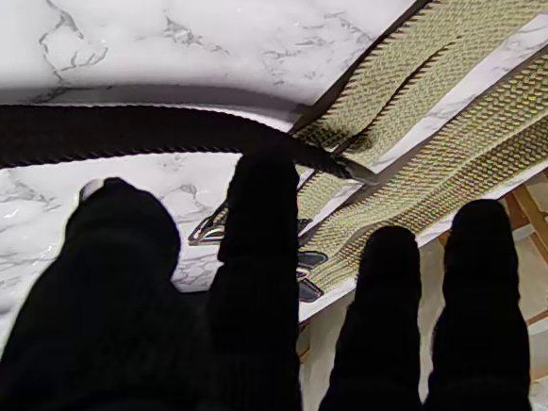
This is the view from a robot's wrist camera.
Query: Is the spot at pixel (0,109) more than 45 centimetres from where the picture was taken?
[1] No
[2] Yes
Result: 1
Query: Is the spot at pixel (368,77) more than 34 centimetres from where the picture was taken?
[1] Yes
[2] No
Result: 2
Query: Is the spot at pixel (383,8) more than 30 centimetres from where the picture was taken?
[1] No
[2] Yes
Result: 1
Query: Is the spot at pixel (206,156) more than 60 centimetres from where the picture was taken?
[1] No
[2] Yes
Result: 1
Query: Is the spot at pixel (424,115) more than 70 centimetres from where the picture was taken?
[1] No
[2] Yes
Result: 1
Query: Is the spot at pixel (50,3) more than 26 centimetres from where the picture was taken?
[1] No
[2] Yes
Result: 1
